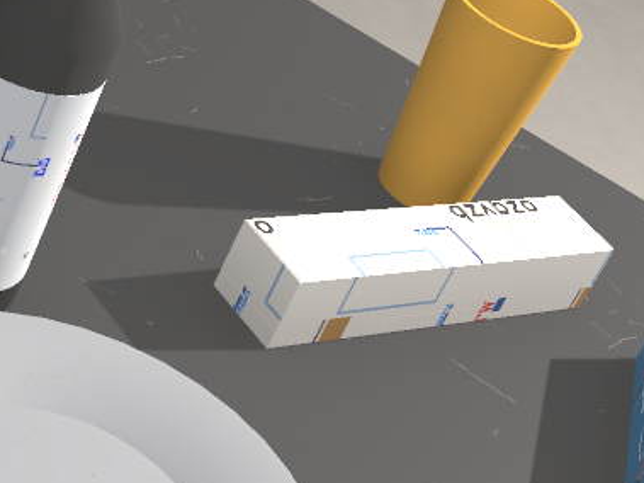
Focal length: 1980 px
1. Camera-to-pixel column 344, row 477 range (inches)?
32.3
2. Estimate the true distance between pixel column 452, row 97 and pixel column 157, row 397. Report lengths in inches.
10.9
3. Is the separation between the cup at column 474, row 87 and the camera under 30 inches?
No.
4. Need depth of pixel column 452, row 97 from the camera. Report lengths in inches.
39.1
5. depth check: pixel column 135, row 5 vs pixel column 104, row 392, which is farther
pixel column 135, row 5
